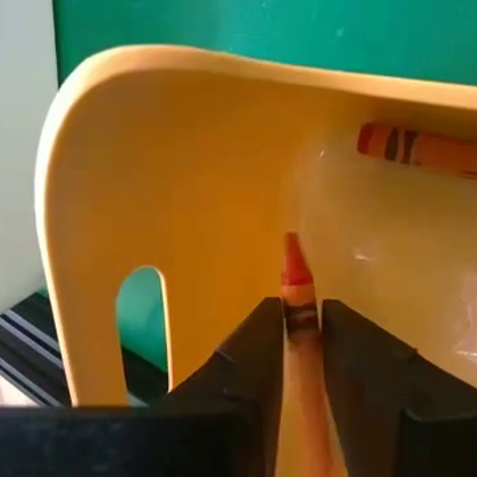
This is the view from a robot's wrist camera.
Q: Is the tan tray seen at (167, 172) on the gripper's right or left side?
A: left
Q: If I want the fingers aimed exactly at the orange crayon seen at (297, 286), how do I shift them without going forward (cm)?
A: left: 0.2; up: 1.2
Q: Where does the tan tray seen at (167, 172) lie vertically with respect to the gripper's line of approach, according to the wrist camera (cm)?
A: up: 3.8
